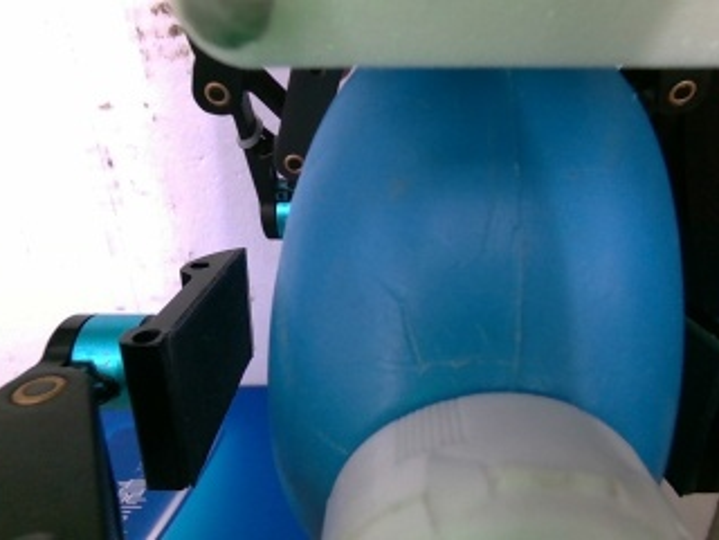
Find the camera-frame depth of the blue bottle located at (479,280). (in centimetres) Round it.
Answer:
roughly 6 centimetres
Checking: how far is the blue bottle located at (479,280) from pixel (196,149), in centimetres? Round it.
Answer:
roughly 26 centimetres
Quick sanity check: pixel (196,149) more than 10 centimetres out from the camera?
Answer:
yes
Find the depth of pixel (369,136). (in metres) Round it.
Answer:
roughly 0.06 metres
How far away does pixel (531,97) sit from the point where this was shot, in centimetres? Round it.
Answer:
roughly 6 centimetres
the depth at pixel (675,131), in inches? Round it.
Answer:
roughly 13 inches
